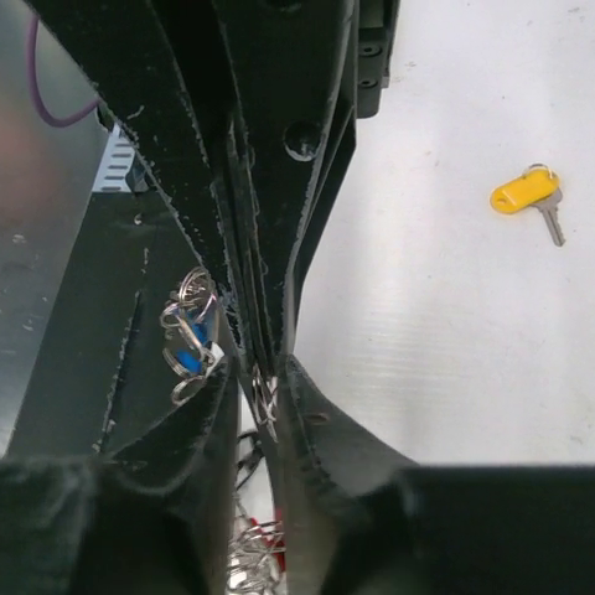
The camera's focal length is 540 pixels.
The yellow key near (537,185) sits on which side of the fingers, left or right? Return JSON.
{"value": "right"}
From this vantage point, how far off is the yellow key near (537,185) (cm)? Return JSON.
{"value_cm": 36.9}
